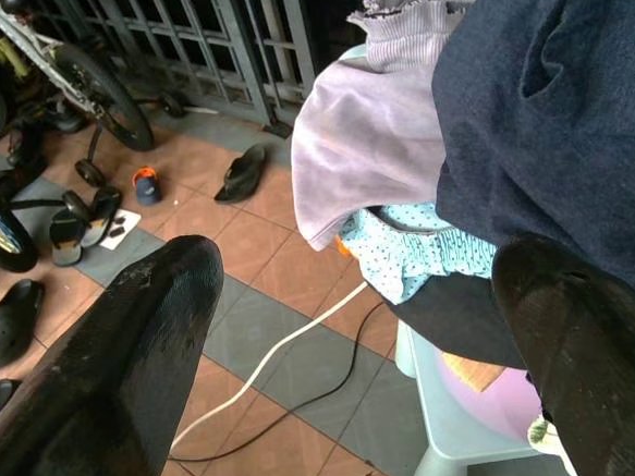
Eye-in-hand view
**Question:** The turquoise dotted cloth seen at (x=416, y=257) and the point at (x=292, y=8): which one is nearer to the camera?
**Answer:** When the turquoise dotted cloth seen at (x=416, y=257) and the point at (x=292, y=8) are compared by distance to the camera, the closer is the turquoise dotted cloth seen at (x=416, y=257).

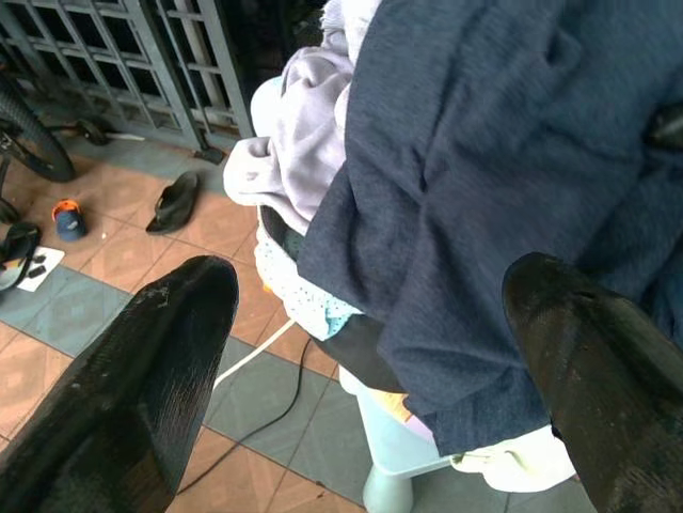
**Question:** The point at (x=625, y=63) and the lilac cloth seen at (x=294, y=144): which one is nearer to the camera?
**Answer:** When the point at (x=625, y=63) and the lilac cloth seen at (x=294, y=144) are compared by distance to the camera, the closer is the point at (x=625, y=63).

